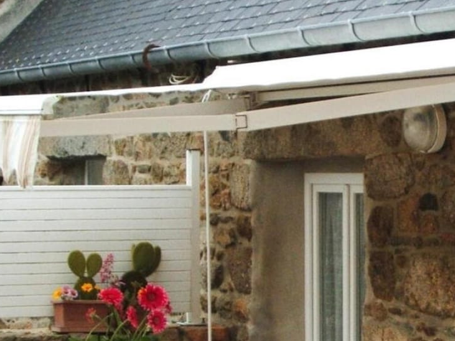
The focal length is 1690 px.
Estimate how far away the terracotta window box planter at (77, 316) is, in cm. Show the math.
Edge pixels: (52, 312), (109, 312)
Real size ≈ 31.7 cm
Apparent size = 109 - 52 = 57 px
Distance from the camera = focal length · real size / apparent size = 1690 · 31.7 / 57 = 939.9 cm
